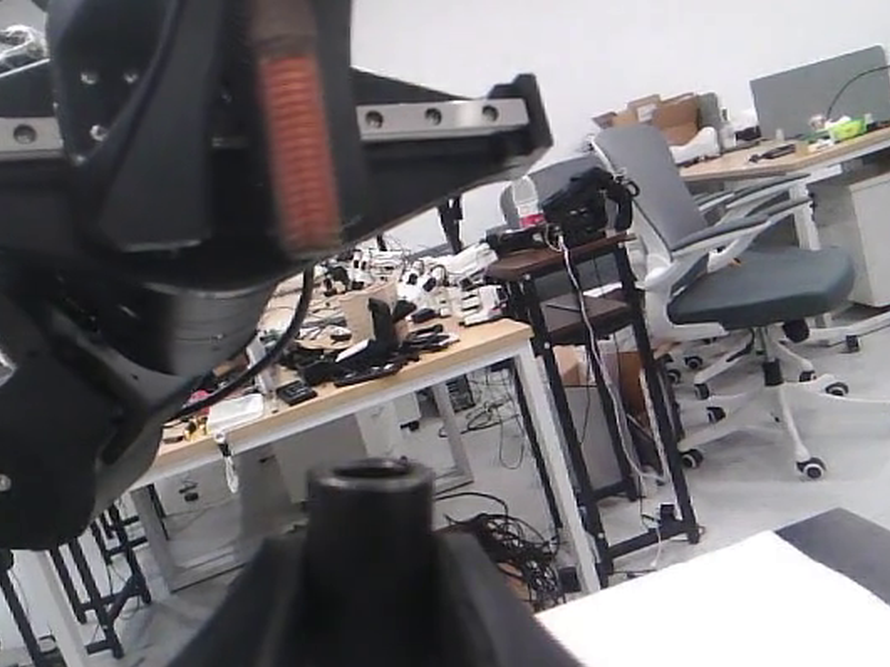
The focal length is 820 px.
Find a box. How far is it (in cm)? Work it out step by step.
Position in the image: (676, 116)
Opposite edges: (594, 119), (698, 119)
Size in the image = 698 - 594 = 104 px
Physical size ≈ 50.4 cm
Distance from the camera = focal length * physical size / size in the image = 820 * 50.4 / 104 = 397.4 cm
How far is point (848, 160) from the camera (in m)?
2.952
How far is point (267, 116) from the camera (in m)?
0.111
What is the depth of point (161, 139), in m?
0.136
